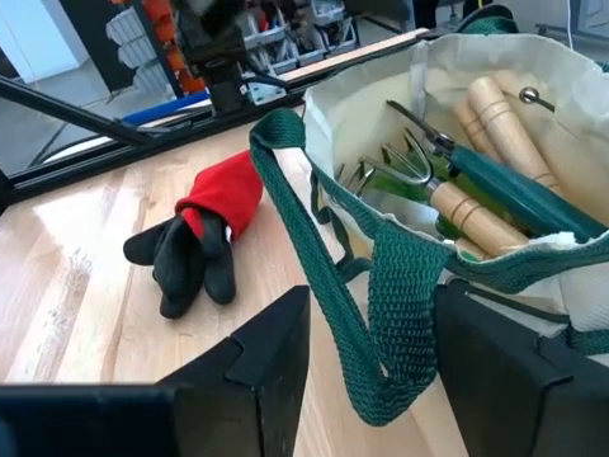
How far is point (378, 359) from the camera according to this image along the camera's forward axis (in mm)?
109

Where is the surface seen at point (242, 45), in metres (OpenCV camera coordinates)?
(-0.083, -0.251, 0.570)

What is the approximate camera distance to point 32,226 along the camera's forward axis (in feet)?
1.801

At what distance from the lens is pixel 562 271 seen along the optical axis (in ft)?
0.365

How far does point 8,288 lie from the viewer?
0.442m

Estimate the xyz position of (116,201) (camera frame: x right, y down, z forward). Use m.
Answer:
(-0.239, -0.035, 0.538)

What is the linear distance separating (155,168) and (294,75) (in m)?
0.290

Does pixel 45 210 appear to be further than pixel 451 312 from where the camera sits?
Yes

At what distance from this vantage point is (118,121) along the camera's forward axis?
1.964 feet

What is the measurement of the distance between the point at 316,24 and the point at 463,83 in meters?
2.035

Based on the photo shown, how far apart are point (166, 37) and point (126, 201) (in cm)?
207.0

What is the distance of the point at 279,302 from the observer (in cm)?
9.4

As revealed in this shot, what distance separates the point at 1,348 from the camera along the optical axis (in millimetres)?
367

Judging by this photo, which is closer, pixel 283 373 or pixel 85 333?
pixel 283 373

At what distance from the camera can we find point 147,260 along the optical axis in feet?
1.226

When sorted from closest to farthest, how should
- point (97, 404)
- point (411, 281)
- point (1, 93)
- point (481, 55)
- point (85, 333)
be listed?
point (97, 404) → point (411, 281) → point (481, 55) → point (85, 333) → point (1, 93)

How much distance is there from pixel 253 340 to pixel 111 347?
301mm
